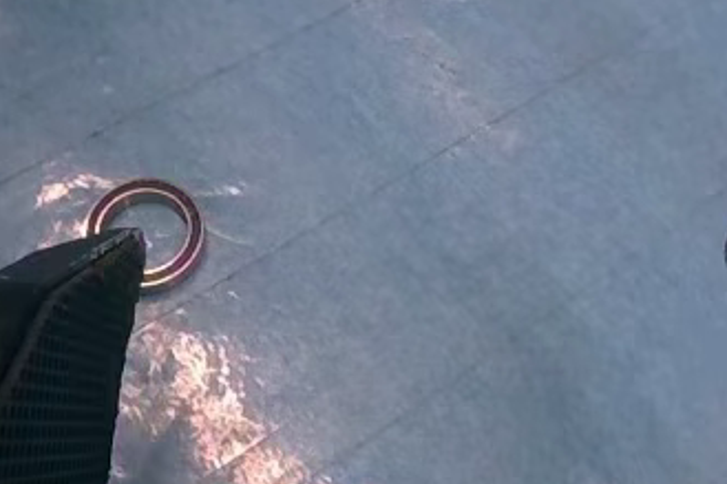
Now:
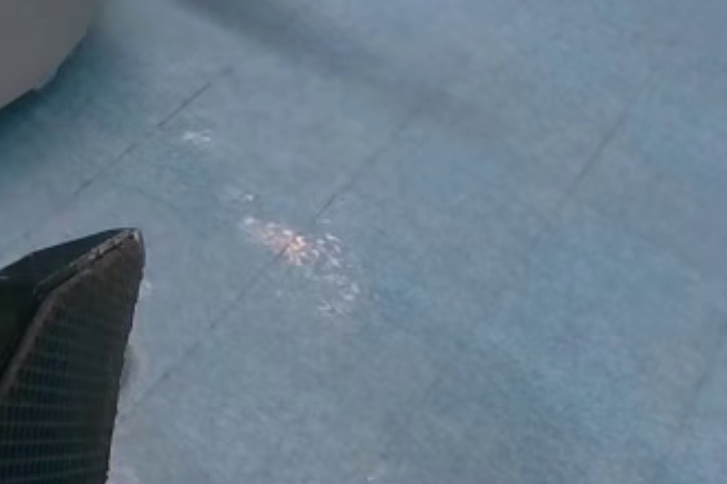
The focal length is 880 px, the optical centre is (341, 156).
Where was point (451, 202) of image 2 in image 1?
[562, 188]
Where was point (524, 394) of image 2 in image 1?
[557, 406]
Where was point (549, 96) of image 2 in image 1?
[715, 100]
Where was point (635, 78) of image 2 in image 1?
out of view
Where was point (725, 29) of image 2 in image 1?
out of view
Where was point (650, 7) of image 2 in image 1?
out of view
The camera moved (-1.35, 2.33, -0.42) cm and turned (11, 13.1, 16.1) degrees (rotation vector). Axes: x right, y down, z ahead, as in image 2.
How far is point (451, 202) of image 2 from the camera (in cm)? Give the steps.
In image 1: (562, 188)
Lens distortion: small
Without the rotation = (562, 188) rotated by (-11, -13.1, -16.1) degrees = (384, 321)
Disparity in y = 321 − 202 = 119 px
Pixels from centre = 321 − 156 = 165 px
Depth = (focal length × move down − pixels from centre × move ahead) ÷ disparity = (880 × 2.33 − 165 × (-0.42)) ÷ 119 = (2050.4 − (-69.3)) ÷ 119 = 2119.7 ÷ 119 = 17.8 cm
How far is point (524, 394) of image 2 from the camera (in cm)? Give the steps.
In image 1: (557, 406)
Lens distortion: small
Without the rotation = (557, 406) rotated by (-11, -13.1, -16.1) degrees = (447, 540)
Disparity in y = 540 − 394 = 146 px
Pixels from centre = 540 − 156 = 384 px
Depth = (focal length × move down − pixels from centre × move ahead) ÷ disparity = (880 × 2.33 − 384 × (-0.42)) ÷ 146 = (2050.4 − (-161.28)) ÷ 146 = 2211.68 ÷ 146 = 15.1 cm
